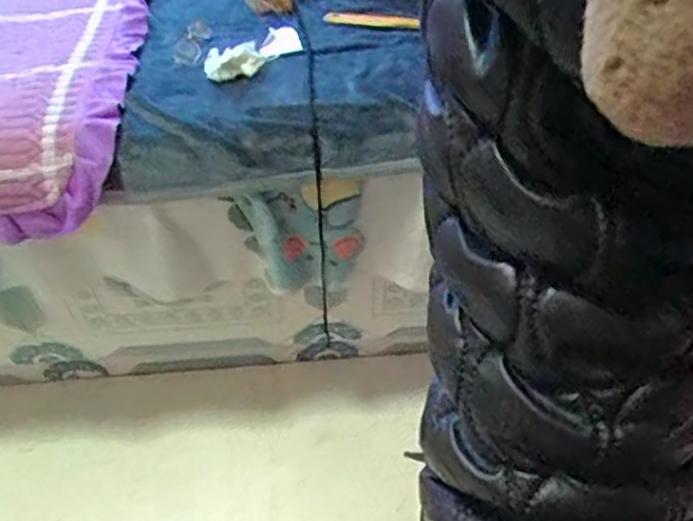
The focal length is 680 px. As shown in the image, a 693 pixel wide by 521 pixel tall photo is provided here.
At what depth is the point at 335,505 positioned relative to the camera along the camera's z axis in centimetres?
103.1

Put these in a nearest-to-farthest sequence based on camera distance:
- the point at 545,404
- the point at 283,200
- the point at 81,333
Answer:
1. the point at 545,404
2. the point at 283,200
3. the point at 81,333

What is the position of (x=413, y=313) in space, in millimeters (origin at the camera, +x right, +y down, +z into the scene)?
(103, 81, 1044)

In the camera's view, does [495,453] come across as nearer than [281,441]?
Yes

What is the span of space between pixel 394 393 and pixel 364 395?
51mm

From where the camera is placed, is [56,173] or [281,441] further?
[281,441]

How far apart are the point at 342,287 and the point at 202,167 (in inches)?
11.00

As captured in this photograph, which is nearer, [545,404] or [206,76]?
[545,404]

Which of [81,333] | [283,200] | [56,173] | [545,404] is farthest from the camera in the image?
[81,333]

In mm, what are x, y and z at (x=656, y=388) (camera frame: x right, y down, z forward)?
(99, 41, 216)

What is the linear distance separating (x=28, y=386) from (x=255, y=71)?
29.06 inches

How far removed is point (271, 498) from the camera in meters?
1.042

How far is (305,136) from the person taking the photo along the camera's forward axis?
0.759m

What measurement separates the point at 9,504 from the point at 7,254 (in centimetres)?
46.3

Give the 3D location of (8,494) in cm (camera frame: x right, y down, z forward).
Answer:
(-52.6, 36.4, 105.0)

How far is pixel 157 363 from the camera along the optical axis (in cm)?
114.3

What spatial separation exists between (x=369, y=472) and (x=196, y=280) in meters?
0.409

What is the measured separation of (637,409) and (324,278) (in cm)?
68.4

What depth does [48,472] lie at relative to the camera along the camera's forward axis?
106.0 centimetres

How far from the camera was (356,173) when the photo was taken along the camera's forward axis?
0.778 meters

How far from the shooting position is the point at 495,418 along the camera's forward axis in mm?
237

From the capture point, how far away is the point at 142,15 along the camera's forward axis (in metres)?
1.000

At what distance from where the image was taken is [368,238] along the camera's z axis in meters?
0.860
